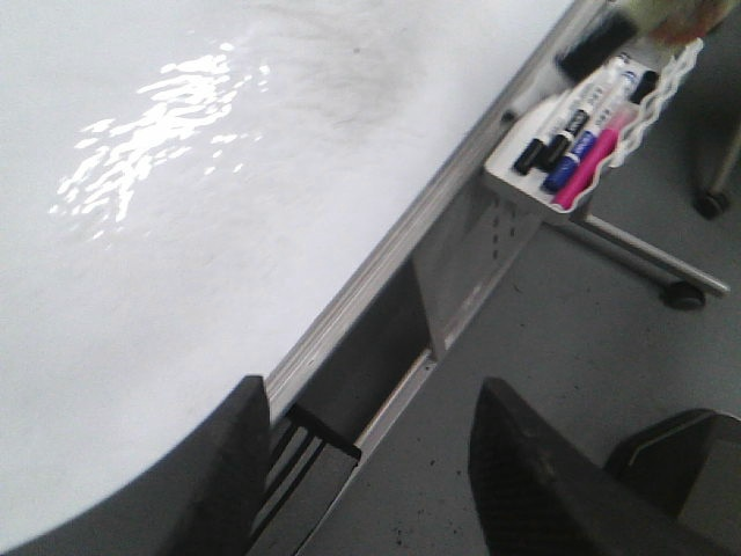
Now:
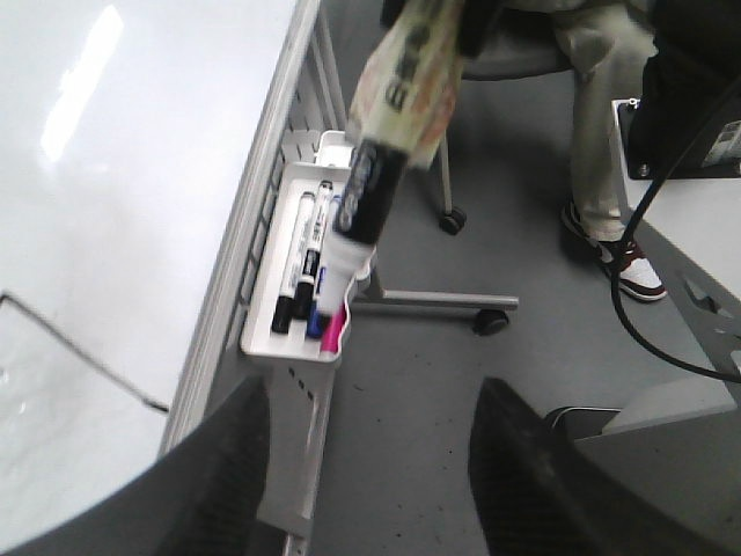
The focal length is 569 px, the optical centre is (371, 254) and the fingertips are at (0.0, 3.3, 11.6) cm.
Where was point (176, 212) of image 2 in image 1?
out of view
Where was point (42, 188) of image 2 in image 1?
out of view
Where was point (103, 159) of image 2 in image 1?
out of view
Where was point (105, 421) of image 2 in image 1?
[407, 134]
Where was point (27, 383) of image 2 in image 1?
[369, 69]
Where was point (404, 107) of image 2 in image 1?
out of view
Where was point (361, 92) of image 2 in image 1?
out of view
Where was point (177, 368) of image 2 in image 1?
[467, 128]
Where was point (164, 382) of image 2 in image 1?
[453, 133]
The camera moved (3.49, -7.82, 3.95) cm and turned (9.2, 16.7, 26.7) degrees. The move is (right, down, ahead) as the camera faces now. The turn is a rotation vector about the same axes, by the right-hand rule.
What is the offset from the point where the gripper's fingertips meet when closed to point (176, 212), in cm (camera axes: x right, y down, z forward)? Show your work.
In image 1: out of view, so can't triangulate
Depth by eye ≈ 33.4 cm
Right of the camera ≈ -11.3 cm
Down from the camera ≈ -2.5 cm
Offset = (right, down, depth) - fingertips = (-11.3, -2.5, 33.4) - (0.0, 3.3, 11.6) = (-11.3, -5.8, 21.8) cm
Between the fingers? no
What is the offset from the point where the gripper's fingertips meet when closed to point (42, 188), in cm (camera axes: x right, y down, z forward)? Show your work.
In image 1: out of view, so can't triangulate
Depth by eye ≈ 28.6 cm
Right of the camera ≈ -16.3 cm
Down from the camera ≈ -3.3 cm
Offset = (right, down, depth) - fingertips = (-16.3, -3.3, 28.6) - (0.0, 3.3, 11.6) = (-16.3, -6.6, 17.0) cm
Between the fingers? no
